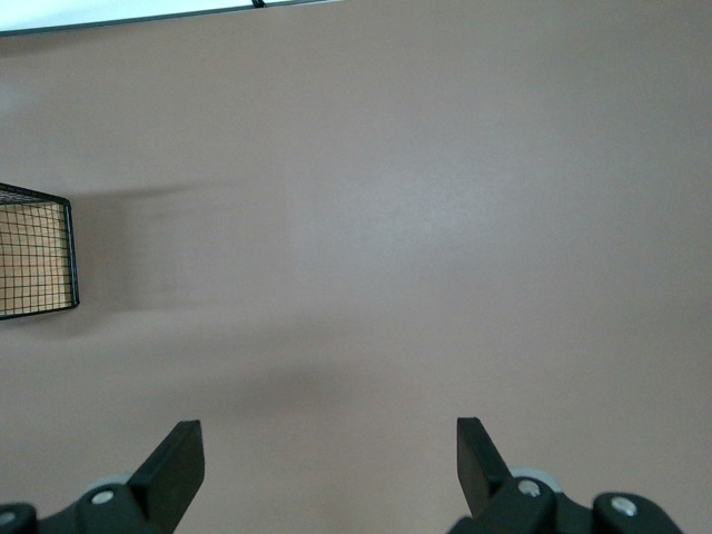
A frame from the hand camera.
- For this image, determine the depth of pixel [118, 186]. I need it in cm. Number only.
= 62
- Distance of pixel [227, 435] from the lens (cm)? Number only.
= 63
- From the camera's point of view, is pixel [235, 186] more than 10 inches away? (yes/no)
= Yes.
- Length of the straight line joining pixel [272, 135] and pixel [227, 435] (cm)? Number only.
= 44
